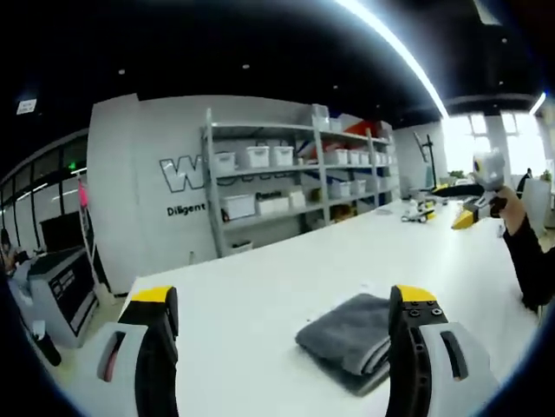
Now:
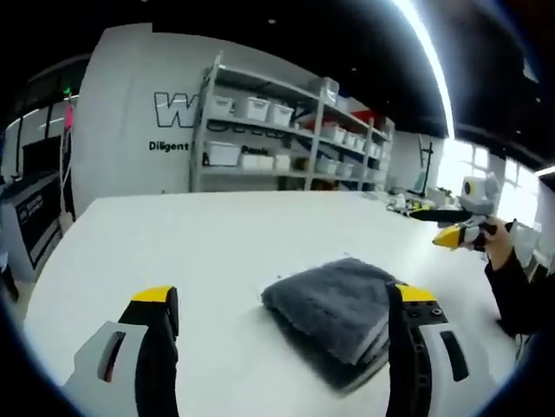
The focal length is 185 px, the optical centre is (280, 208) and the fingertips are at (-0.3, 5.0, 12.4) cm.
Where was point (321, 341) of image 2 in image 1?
[338, 362]
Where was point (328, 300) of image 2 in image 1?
[340, 333]
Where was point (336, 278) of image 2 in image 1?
[347, 315]
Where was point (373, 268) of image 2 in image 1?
[377, 300]
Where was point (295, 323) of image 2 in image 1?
[318, 353]
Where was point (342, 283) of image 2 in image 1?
[352, 318]
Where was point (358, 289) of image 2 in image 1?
[364, 320]
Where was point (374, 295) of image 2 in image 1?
[375, 322]
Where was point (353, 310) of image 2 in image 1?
[358, 337]
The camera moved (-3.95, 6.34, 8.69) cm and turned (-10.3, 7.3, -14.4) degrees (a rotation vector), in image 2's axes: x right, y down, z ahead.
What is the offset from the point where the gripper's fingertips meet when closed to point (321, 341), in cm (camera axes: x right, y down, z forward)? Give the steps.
Same point in image 1: (338, 362)
Lens distortion: noticeable, but triangulation still works here
Corrected for the turn = (338, 362) rotated by (10.3, -7.3, 14.4) degrees = (277, 316)
Parallax in x = 277 - 321 = -44 px
Pixels from centre = 277 - 280 = -3 px
Depth = (focal length × move right - pixels from centre × move ahead) / parallax = (185 × (-3.95) - (-3) × 8.69) / (-44) = (-730.75 - (-26.07)) / (-44) = -704.68 / (-44) = 16.0 cm
Right of the camera ≈ 4.5 cm
Down from the camera ≈ 14.6 cm
From the fingertips = (right, down, depth) - fingertips = (4.5, 14.6, 16.0) - (-0.3, 5.0, 12.4) = (4.8, 9.6, 3.6) cm
Would closing now pinch that exact spot? no
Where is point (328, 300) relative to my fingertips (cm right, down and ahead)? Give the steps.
Same point in image 1: (340, 333)
Lens distortion: noticeable, but triangulation still works here
Corrected for the turn = (340, 333) rotated by (10.3, -7.3, 14.4) degrees = (286, 294)
Parallax in x = 286 - 328 = -42 px
Pixels from centre = 286 - 280 = 6 px
Depth = (focal length × move right - pixels from centre × move ahead) / parallax = (185 × (-3.95) - 6 × 8.69) / (-42) = (-730.75 - 52.14) / (-42) = -782.89 / (-42) = 18.6 cm
Right of the camera ≈ 5.4 cm
Down from the camera ≈ 10.4 cm
From the fingertips = (right, down, depth) - fingertips = (5.4, 10.4, 18.6) - (-0.3, 5.0, 12.4) = (5.7, 5.4, 6.2) cm
Would closing now pinch that exact spot? no
